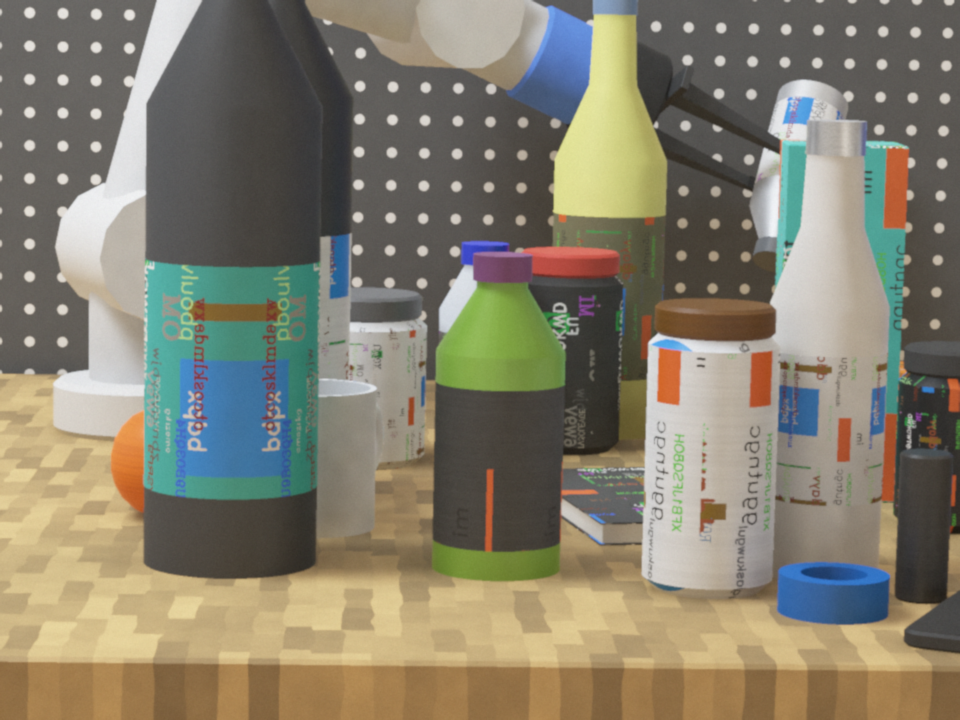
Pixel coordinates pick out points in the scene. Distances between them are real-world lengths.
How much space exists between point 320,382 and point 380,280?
1.926 ft

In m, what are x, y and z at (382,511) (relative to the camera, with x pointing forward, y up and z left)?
(1.490, -0.086, 0.055)

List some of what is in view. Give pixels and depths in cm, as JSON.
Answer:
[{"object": "jar", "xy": [586, 337], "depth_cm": 168.5}]

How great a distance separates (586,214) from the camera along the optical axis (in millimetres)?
1753

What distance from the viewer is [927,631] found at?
1182 millimetres

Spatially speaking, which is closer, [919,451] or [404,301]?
[919,451]

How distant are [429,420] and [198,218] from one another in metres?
0.578

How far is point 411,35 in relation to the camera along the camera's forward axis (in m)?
1.860

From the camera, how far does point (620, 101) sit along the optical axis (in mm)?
1757

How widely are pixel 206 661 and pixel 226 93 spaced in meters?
0.293

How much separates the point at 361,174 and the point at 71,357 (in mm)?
267

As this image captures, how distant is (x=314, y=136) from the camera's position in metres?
1.301

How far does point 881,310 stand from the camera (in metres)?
1.312

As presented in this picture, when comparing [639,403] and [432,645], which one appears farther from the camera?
[639,403]

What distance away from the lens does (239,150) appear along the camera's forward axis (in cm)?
127.3

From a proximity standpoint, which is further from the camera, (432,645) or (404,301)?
(404,301)

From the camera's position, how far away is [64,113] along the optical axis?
6.622 feet

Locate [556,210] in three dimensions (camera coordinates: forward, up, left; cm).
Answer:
(177.6, 10.1, -5.2)
